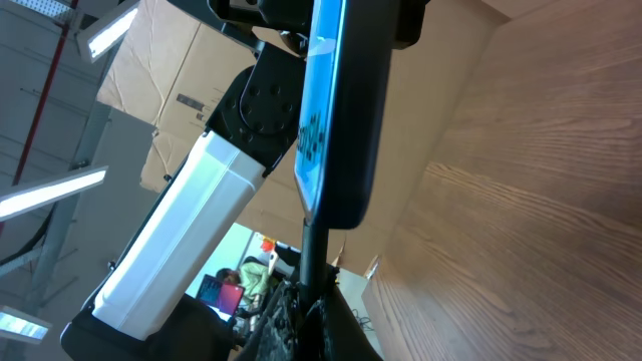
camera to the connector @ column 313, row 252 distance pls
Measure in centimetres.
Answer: 8.4 cm
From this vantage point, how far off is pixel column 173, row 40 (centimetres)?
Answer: 77.3 cm
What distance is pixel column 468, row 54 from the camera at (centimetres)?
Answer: 84.1 cm
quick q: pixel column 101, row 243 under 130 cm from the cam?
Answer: no
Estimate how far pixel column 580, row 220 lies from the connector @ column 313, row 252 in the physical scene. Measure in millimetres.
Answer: 463 mm
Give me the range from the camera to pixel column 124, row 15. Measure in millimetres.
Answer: 2330 mm
